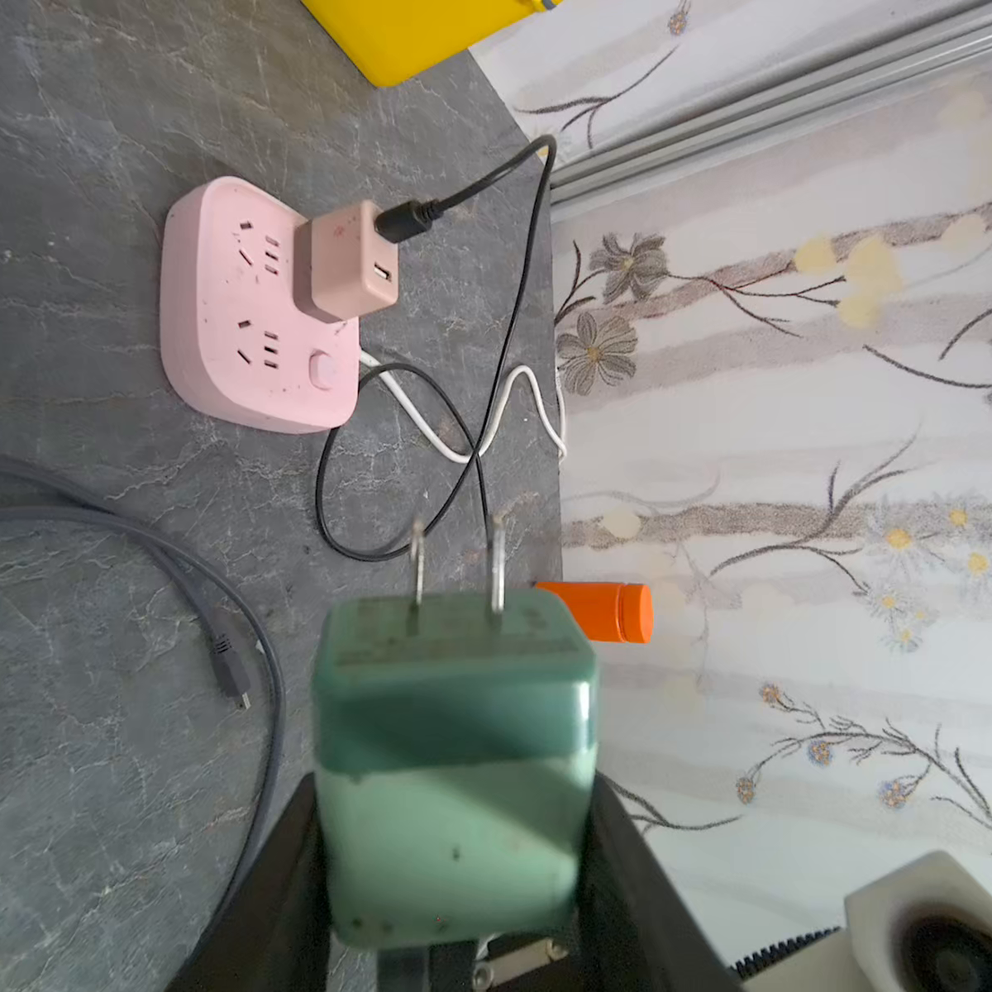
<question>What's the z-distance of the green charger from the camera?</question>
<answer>2.8 inches.</answer>
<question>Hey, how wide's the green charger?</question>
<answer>1.5 inches.</answer>
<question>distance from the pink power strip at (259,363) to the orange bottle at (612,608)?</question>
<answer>15.6 inches.</answer>
